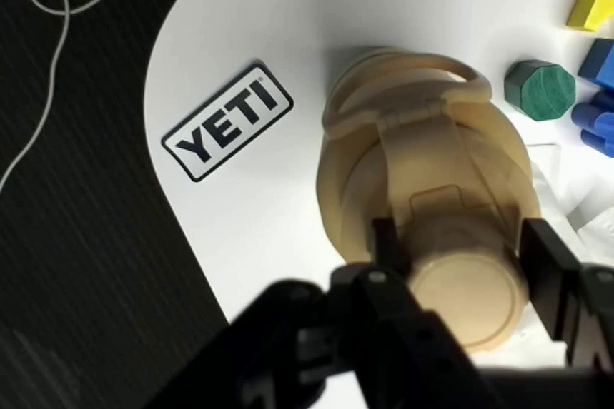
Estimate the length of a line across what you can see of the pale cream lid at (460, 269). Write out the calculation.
Real size ≈ 4.3 cm
Edges: (437, 219), (495, 346)
Size in pixels = √((495 − 437)² + (346 − 219)²) = 140 px
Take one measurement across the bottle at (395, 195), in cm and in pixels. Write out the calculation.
Real size ≈ 9.2 cm
Edges: (315, 184), (540, 215)
Size in pixels = √((540 − 315)² + (215 − 184)²) = 227 px
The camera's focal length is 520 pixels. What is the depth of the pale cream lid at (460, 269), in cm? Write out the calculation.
Distance = focal length × real size ÷ size in pixels = 520 × 4.3 ÷ 140 = 16.0 cm
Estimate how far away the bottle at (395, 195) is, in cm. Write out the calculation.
Distance = focal length × real size ÷ size in pixels = 520 × 9.2 ÷ 227 = 21.1 cm
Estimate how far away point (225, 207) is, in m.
0.428
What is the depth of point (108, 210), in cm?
133.5
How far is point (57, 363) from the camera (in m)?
1.499
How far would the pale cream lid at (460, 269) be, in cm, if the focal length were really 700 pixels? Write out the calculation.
Distance = focal length × real size ÷ size in pixels = 700 × 4.3 ÷ 140 = 21.5 cm
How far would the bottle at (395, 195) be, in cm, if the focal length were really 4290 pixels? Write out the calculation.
Distance = focal length × real size ÷ size in pixels = 4290 × 9.2 ÷ 227 = 173.9 cm
